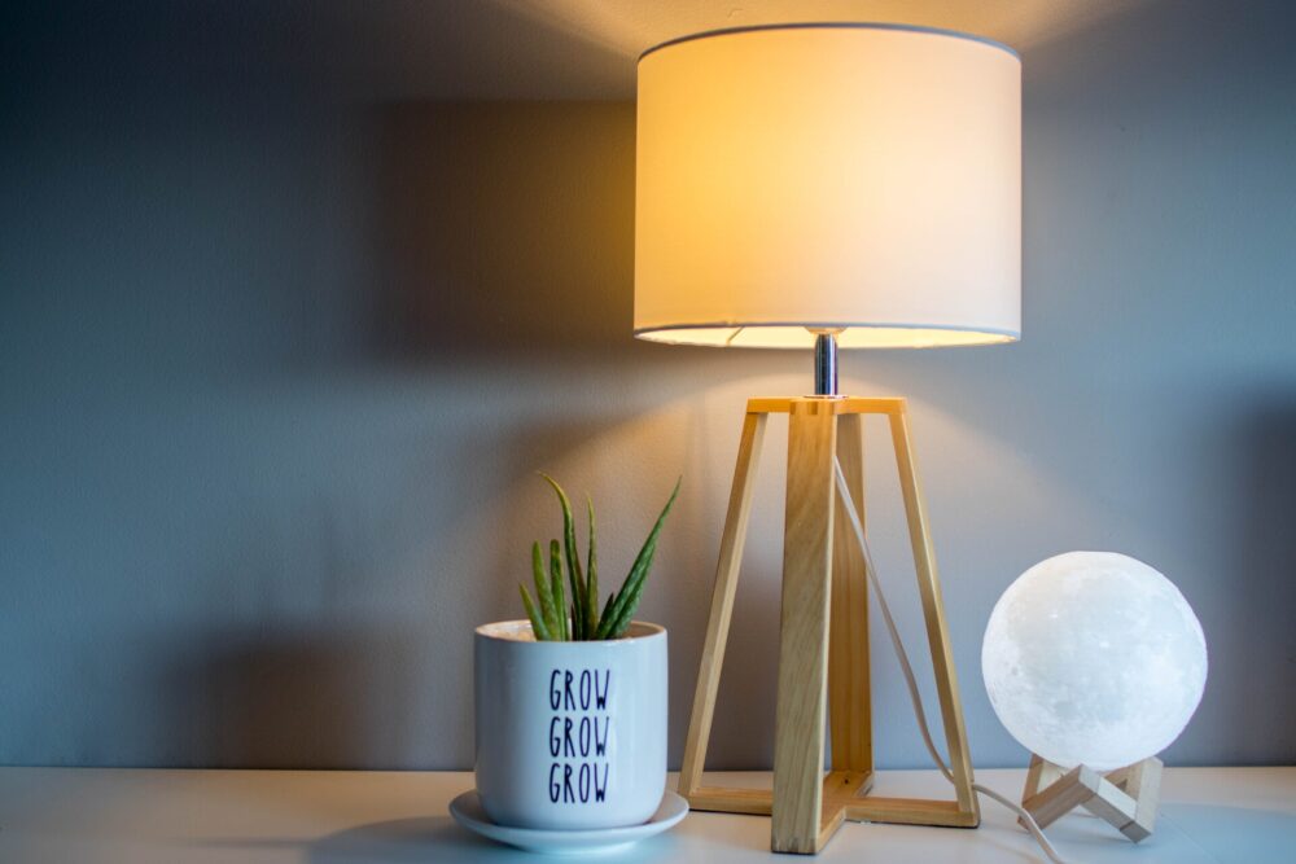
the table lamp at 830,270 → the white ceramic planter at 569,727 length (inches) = 11
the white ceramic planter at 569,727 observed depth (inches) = 43
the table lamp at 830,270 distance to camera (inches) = 42
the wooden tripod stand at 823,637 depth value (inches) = 43
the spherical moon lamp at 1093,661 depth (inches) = 43
